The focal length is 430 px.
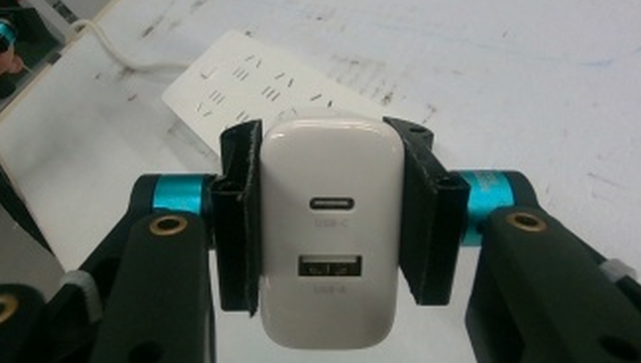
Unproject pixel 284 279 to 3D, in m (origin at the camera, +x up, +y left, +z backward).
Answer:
(-0.022, 0.008, -0.098)

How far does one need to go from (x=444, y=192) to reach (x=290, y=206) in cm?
3.2

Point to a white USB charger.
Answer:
(324,229)

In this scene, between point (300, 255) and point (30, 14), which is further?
point (30, 14)

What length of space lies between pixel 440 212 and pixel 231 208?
0.127 ft

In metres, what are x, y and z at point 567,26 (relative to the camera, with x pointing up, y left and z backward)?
(0.092, -0.146, -0.265)

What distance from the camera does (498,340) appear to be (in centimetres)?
7.2

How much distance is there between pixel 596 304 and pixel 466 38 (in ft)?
0.87

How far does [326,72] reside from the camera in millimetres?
329

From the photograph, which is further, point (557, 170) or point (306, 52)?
point (306, 52)

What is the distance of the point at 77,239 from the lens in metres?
0.34

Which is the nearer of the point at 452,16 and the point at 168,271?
the point at 168,271

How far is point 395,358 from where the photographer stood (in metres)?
0.20

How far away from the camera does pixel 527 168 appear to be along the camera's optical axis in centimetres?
22.8

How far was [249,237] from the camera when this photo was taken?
8.3 centimetres

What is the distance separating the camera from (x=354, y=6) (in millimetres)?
358

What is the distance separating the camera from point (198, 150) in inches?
13.35

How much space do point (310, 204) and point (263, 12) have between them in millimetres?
363
